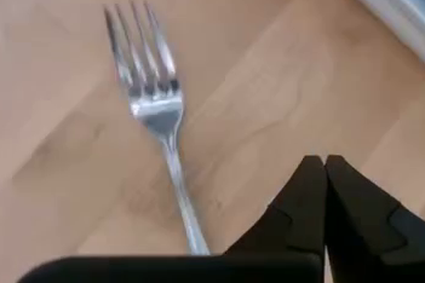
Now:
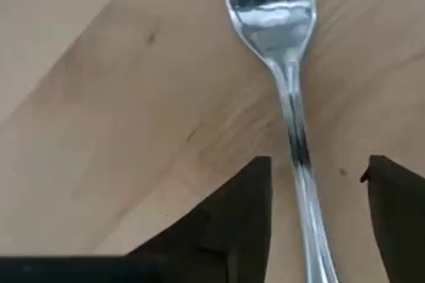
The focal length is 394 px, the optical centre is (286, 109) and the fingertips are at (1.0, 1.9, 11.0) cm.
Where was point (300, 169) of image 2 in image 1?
[184, 202]
